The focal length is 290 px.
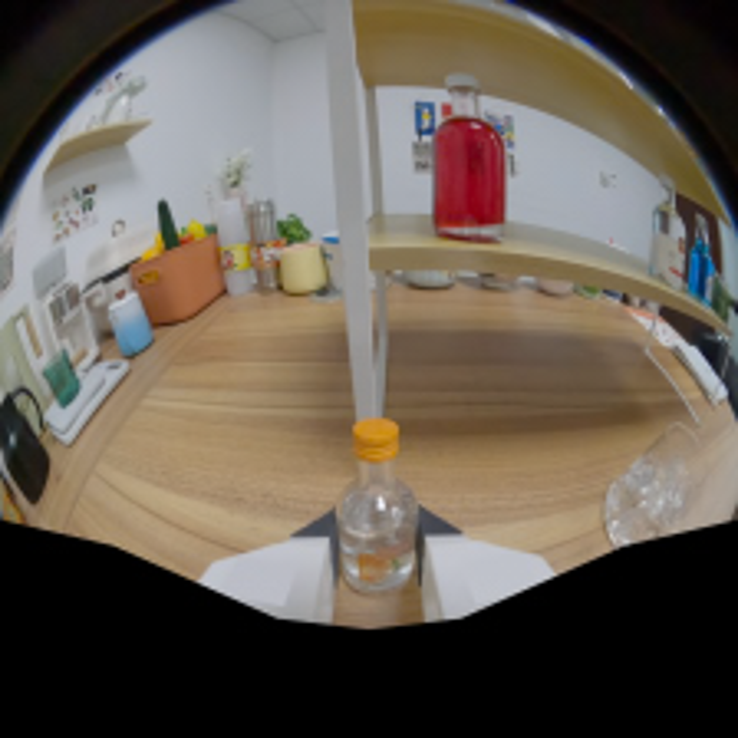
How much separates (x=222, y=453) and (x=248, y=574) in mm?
186

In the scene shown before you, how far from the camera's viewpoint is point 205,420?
25.9cm

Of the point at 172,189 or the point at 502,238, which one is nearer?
the point at 502,238

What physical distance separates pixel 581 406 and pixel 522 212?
1909 mm

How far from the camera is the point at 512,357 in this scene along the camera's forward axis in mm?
324

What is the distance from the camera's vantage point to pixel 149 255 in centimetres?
41.7

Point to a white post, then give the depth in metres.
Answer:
(364, 265), 0.114 metres

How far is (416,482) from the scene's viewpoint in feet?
0.644

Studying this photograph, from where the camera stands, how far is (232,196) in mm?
1004

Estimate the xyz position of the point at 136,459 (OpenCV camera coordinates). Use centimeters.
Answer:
(-23.7, 9.0, 20.9)

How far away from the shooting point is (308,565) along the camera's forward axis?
76mm

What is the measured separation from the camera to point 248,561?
7.1 centimetres

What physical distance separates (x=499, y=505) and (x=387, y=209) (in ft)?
6.200

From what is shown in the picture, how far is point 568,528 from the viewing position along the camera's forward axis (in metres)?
0.142

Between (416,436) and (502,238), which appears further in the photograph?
(416,436)

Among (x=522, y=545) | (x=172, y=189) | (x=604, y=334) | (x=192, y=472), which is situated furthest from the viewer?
(x=172, y=189)

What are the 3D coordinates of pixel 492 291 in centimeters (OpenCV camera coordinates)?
(24.3, -15.7, 51.7)

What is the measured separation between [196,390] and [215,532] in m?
0.194
